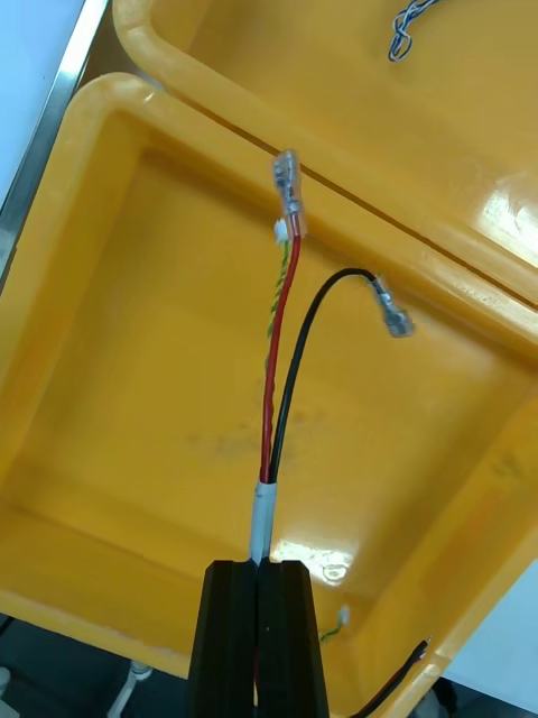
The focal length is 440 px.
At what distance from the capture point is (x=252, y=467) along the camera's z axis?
0.319 meters

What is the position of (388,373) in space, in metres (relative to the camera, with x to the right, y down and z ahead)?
(0.088, 0.010, 0.303)

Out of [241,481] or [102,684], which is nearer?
[241,481]

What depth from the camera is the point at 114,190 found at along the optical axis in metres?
0.246

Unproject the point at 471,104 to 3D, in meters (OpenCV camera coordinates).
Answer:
(0.124, -0.148, 0.256)

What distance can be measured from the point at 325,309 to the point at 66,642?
1.477m

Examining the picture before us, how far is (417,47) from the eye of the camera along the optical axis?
0.246m

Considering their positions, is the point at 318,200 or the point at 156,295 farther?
the point at 156,295

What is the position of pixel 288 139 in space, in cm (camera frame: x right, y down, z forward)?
(1.3, -9.9, 20.0)

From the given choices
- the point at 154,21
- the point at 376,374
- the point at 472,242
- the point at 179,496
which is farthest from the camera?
the point at 179,496

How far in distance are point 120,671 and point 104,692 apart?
101 millimetres

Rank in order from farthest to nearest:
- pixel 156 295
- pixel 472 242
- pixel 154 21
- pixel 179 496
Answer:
pixel 179 496
pixel 156 295
pixel 472 242
pixel 154 21

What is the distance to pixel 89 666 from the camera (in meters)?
1.330

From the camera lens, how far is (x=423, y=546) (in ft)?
1.117

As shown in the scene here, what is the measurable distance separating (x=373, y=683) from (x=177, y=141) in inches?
14.92

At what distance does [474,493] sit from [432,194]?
21.0cm

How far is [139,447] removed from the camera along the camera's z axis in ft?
1.021

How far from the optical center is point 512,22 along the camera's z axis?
0.801 feet

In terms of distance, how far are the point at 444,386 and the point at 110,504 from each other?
254mm

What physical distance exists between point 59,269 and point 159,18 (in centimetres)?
12.4

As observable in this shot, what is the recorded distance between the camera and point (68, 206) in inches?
7.99

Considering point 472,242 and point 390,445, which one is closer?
point 472,242

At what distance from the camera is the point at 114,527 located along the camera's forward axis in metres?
0.330
